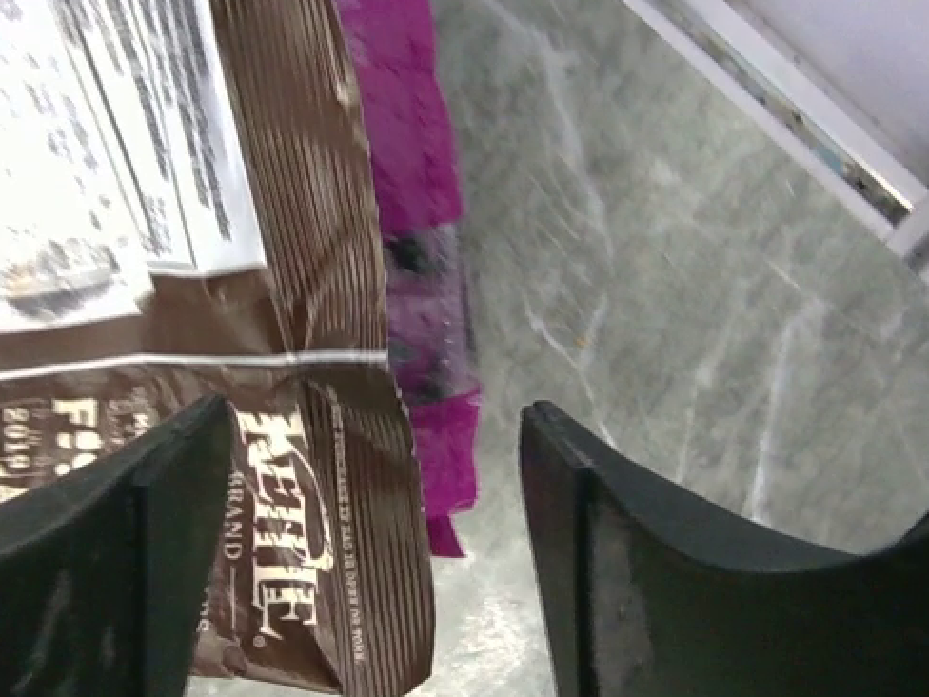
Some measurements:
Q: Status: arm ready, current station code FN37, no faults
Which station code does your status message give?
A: FN37
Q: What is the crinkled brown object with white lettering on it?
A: A Kettle Brand snack bag
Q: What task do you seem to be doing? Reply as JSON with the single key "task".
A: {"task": "picking up a packet from the surface"}
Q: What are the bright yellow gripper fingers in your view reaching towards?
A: The gripper fingers are black, not yellow
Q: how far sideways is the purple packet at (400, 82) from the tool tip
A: 0.002 m to the right.
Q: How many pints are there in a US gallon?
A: 8 pints
